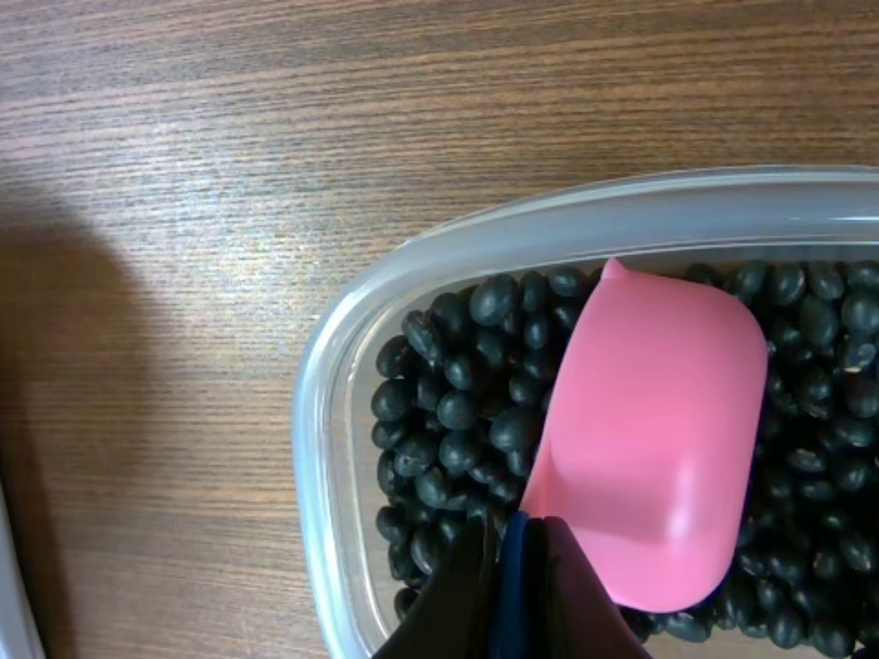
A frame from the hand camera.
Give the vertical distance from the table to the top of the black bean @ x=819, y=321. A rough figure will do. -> about 37 mm
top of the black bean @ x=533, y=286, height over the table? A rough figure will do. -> about 40 mm
